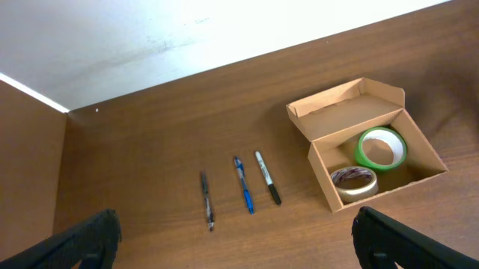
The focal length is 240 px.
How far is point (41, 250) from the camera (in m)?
0.061
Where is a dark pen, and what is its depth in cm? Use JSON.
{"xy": [210, 217], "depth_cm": 55.4}
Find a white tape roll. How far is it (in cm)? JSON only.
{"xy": [353, 172], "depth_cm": 51.6}
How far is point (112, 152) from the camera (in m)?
0.684
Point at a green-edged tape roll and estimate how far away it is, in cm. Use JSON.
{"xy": [382, 134], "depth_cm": 52.0}
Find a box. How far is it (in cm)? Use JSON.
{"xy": [360, 105], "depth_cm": 53.9}
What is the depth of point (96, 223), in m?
0.080
